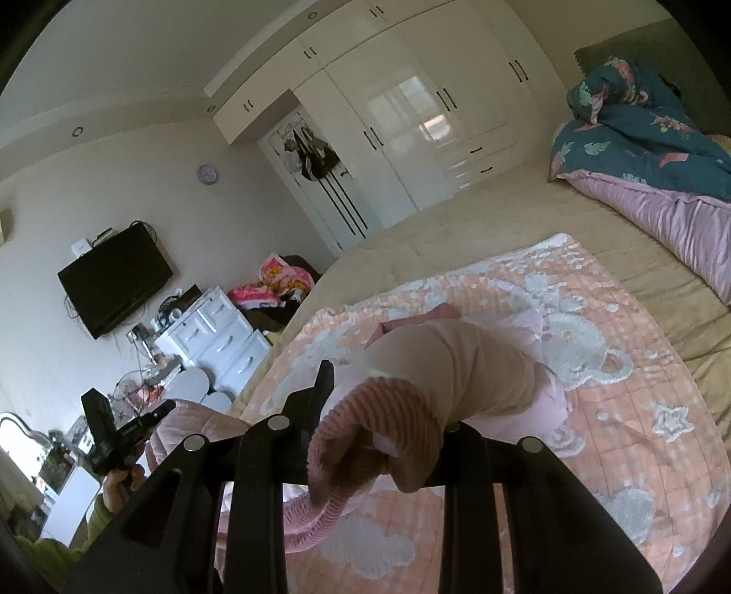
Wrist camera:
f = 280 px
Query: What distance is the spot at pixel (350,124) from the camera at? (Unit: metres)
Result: about 2.33 m
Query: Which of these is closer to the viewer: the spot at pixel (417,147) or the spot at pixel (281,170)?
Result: the spot at pixel (417,147)
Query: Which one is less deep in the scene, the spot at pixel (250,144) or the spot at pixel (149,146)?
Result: the spot at pixel (149,146)
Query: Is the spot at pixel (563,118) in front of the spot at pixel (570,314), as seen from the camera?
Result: no
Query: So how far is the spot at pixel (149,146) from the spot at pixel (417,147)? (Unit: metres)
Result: about 2.55 m
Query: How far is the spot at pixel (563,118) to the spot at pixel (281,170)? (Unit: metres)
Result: about 3.35 m
